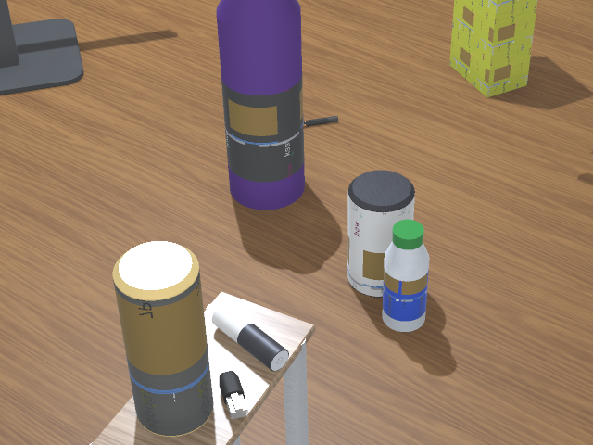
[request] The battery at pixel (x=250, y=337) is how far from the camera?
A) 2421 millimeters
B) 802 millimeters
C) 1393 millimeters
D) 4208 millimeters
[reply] B
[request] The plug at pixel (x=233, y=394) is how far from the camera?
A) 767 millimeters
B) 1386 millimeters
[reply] A
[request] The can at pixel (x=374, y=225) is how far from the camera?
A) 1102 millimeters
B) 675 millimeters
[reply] A
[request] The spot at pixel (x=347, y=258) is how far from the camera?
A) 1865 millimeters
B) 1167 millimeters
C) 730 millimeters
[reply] B
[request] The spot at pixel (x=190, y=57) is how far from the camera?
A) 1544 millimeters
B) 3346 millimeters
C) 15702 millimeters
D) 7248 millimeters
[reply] A
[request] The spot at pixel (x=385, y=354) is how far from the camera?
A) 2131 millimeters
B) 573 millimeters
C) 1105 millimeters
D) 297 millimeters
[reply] C
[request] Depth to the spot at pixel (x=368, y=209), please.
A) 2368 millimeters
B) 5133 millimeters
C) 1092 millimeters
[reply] C
